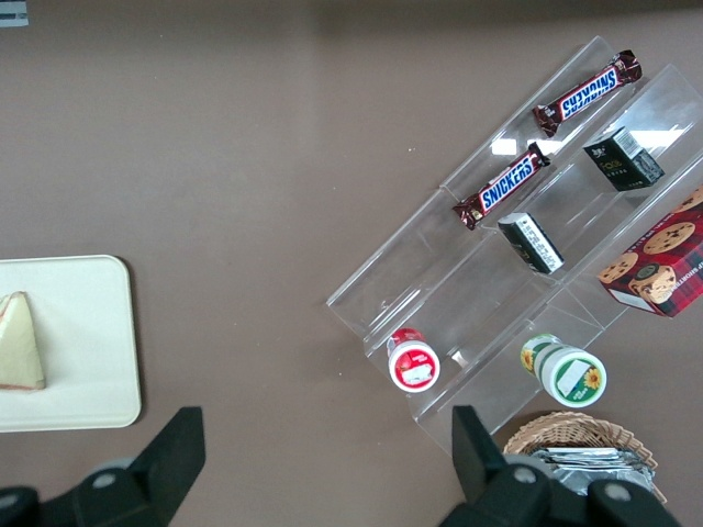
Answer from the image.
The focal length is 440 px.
1. From the viewpoint of this shot, is the spot at x=565, y=102 under 100 cm away?
yes
2. What's the distance between the tray at x=89, y=340 and the spot at x=565, y=102, in cm? No need to be exact.
71
3. Say the depth of the tray at x=89, y=340. In cm, please. No need to be exact.
63
4. Please identify which of the spot at x=442, y=160 and the spot at x=621, y=300 is nearest the camera.
spot at x=621, y=300
5. What depth does the camera see the spot at x=607, y=317 at, in cm? No need to be exact.
55
